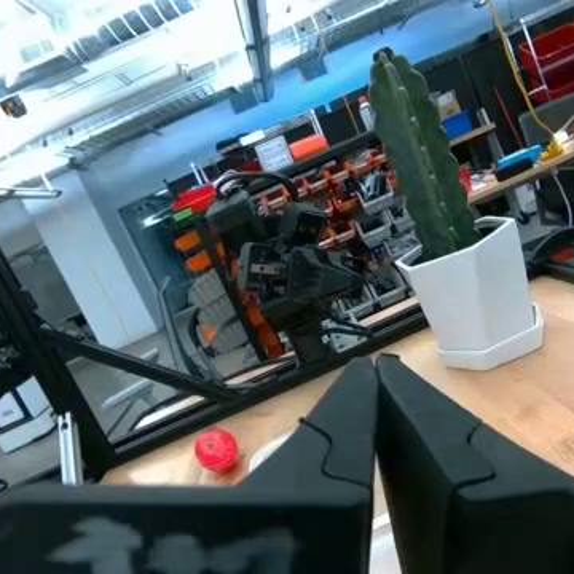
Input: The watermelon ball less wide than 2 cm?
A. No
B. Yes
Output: A.
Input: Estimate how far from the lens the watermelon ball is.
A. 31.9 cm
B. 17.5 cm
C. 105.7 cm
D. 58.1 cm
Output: D.
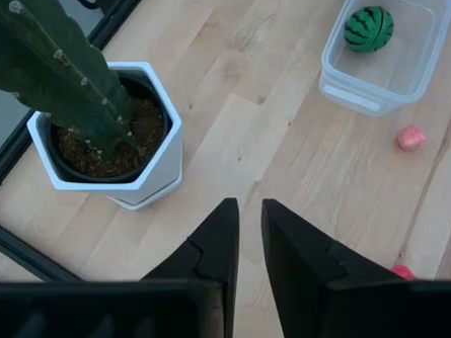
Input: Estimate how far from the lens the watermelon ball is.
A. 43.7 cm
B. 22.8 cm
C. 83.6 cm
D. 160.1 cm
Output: A.
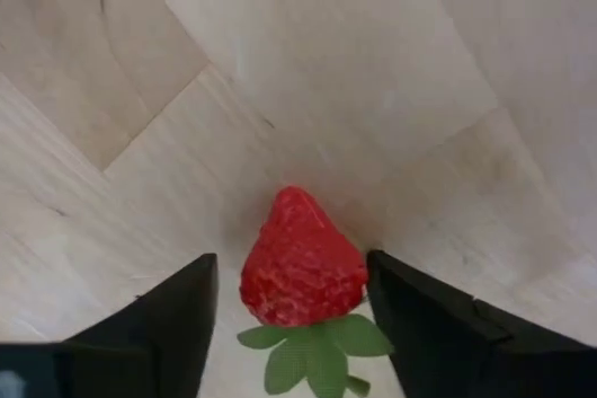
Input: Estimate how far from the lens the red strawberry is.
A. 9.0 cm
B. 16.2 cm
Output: A.
